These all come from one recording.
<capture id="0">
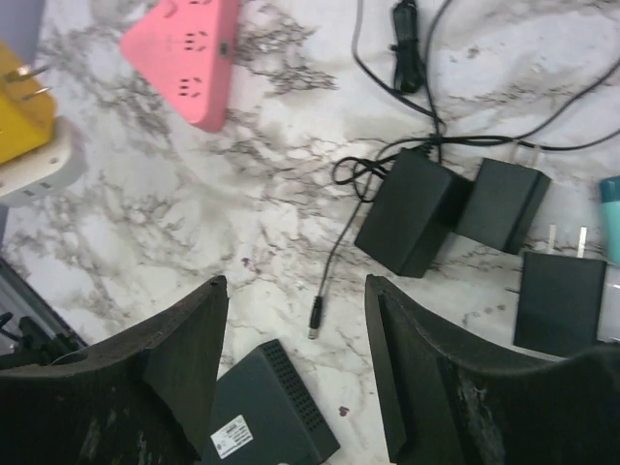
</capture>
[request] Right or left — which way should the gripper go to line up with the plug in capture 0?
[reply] right
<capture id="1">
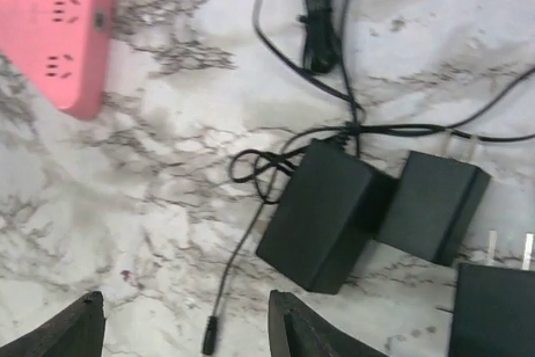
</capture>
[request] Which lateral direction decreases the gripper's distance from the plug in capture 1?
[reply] right
